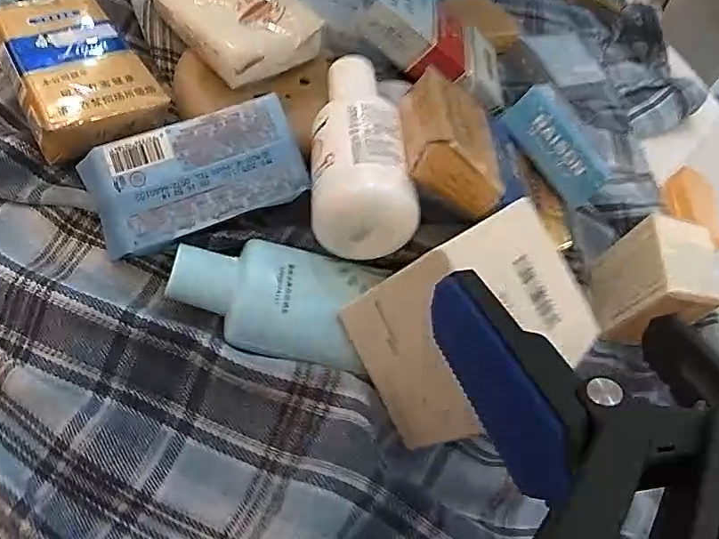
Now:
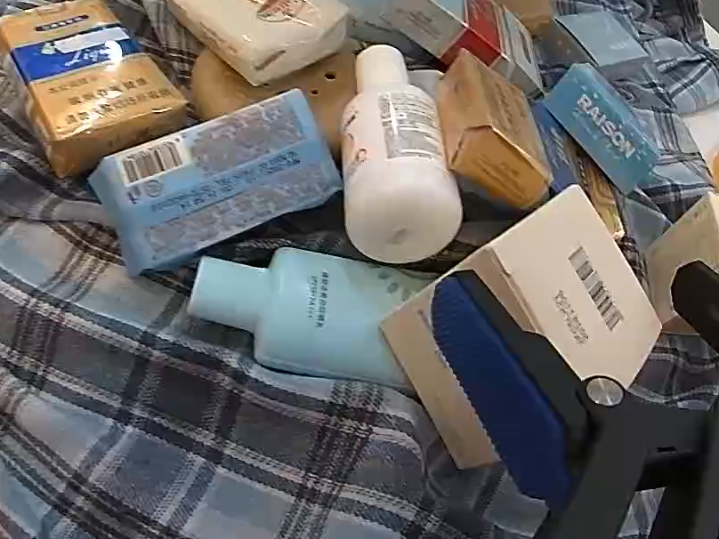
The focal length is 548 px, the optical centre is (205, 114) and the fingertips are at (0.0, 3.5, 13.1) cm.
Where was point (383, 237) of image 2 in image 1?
[345, 234]
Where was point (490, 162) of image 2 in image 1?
[447, 172]
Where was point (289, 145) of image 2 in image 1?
[263, 145]
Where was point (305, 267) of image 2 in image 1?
[273, 258]
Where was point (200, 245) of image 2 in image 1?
[178, 234]
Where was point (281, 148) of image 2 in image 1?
[256, 148]
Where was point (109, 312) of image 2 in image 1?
[92, 292]
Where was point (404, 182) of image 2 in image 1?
[368, 186]
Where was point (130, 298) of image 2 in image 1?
[110, 279]
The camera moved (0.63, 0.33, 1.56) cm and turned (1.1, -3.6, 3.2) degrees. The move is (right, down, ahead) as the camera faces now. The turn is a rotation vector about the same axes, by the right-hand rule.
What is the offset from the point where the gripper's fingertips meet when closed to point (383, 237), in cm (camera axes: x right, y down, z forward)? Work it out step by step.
Same point in image 1: (345, 234)
Lens distortion: small
Corrected for the turn = (345, 234) rotated by (-1.1, 3.6, -3.2) degrees = (390, 238)
Parallax in x = 390 - 383 = 7 px, too small to triangulate
Depth ≈ 16.5 cm
Right of the camera ≈ 5.7 cm
Down from the camera ≈ 3.9 cm
From the fingertips = (right, down, depth) - fingertips = (5.7, 3.9, 16.5) - (0.0, 3.5, 13.1) = (5.7, 0.4, 3.4) cm
If I closed now, would that point be between the fingertips? no
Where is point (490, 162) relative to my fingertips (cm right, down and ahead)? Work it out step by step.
Same point in image 1: (447, 172)
Lens distortion: too large to triangulate
Depth ≈ 15.7 cm
Right of the camera ≈ 9.1 cm
Down from the camera ≈ 1.5 cm
From the fingertips = (right, down, depth) - fingertips = (9.1, 1.5, 15.7) - (0.0, 3.5, 13.1) = (9.1, -2.0, 2.6) cm
If I closed now, would that point be between the fingertips? no
